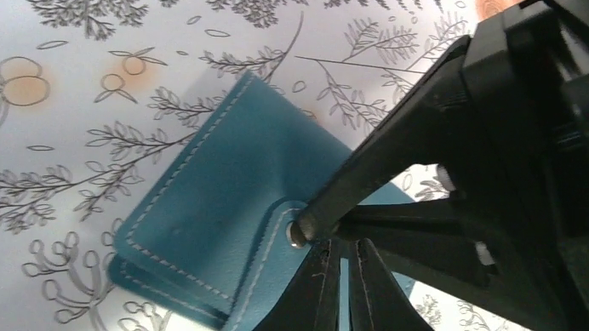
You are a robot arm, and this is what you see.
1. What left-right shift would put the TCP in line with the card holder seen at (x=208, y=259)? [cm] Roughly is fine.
4 cm left to line up with the card holder seen at (x=208, y=259).
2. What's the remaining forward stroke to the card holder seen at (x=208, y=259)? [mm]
Looks like 14 mm.
